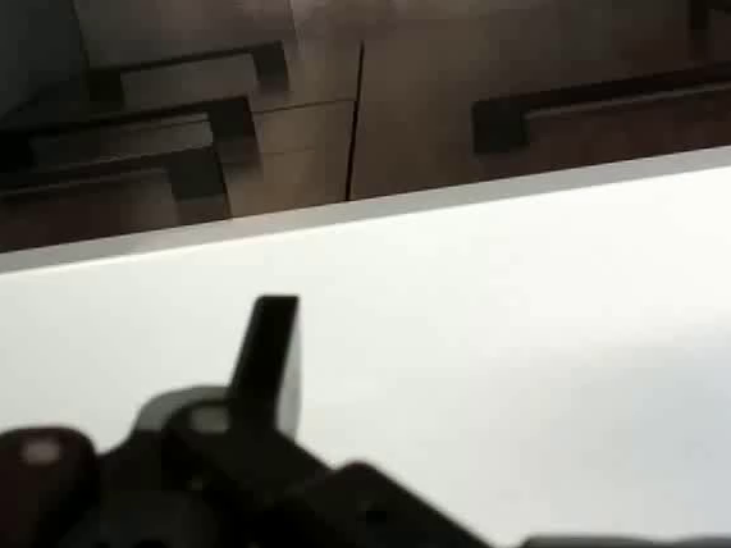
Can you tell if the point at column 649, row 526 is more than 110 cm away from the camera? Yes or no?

no

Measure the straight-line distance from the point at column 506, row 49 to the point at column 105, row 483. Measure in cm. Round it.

90

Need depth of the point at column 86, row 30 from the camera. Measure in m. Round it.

1.32

